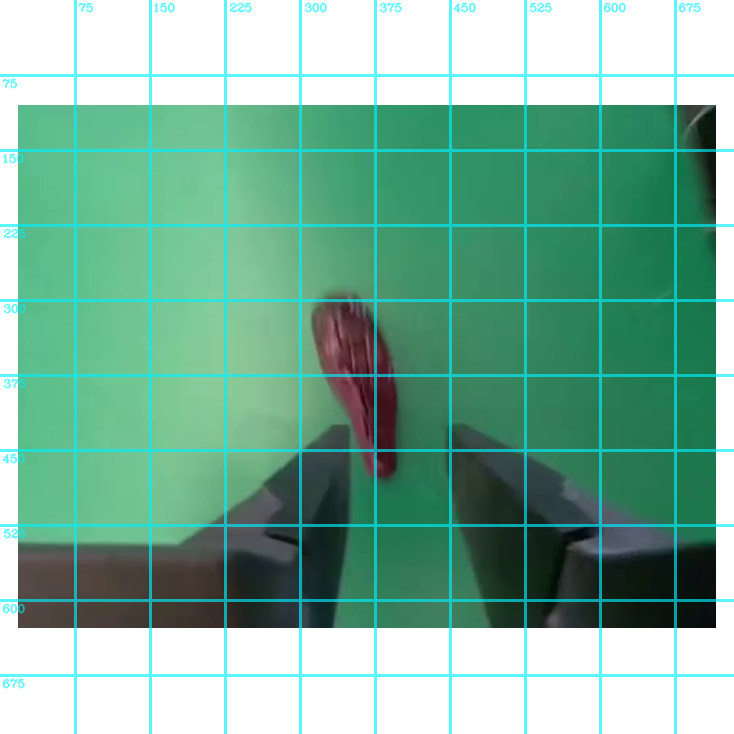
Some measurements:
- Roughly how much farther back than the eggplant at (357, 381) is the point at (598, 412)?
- 0.028 m.
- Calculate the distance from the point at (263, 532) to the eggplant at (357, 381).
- 0.093 m.
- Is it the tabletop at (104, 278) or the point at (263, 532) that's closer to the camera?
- The point at (263, 532).
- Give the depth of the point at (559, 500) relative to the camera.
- 0.069 m.
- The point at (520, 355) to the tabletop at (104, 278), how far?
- 0.159 m.
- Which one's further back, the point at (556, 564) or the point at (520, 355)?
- The point at (520, 355).
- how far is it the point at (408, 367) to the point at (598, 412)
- 0.074 m.
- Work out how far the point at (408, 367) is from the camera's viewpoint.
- 0.176 m.
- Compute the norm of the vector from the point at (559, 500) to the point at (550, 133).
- 0.179 m.
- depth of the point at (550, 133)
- 0.196 m.
